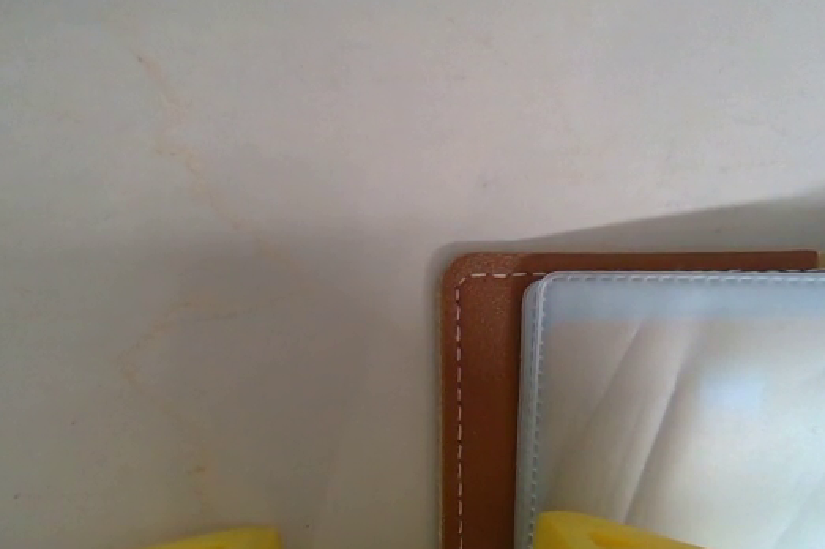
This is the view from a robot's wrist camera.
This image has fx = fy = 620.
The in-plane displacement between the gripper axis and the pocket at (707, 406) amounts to 0.05 m right and 0.02 m up.
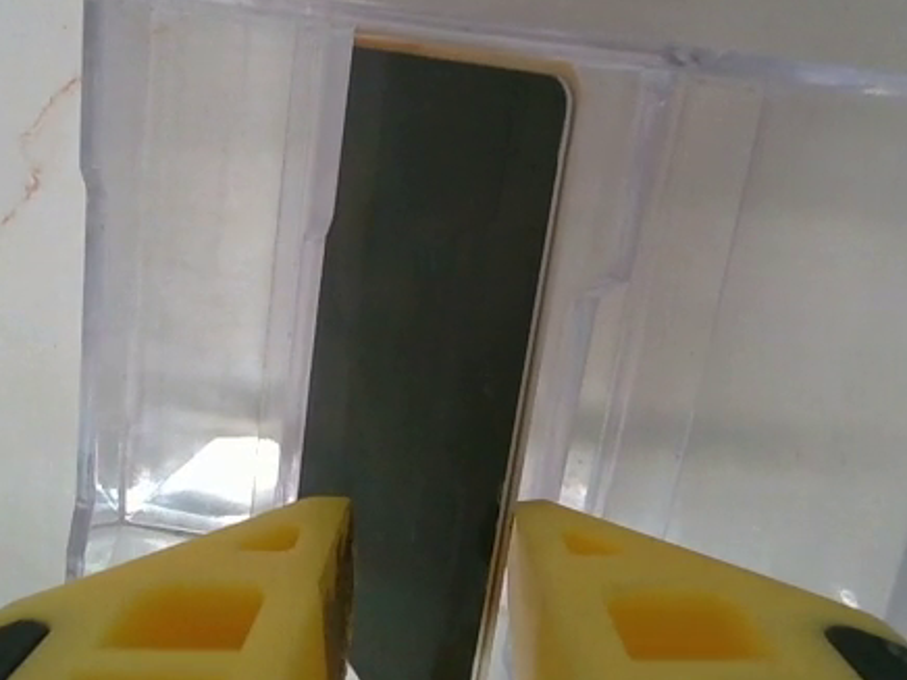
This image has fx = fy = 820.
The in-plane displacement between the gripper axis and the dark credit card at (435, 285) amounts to 0.00 m right and 0.02 m up.
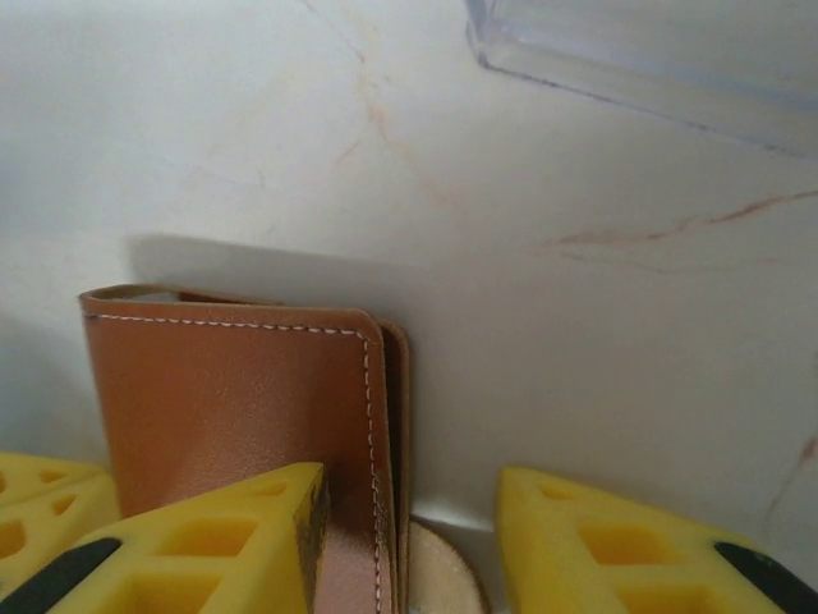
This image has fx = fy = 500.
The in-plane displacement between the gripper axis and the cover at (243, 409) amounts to 0.03 m left and 0.01 m up.
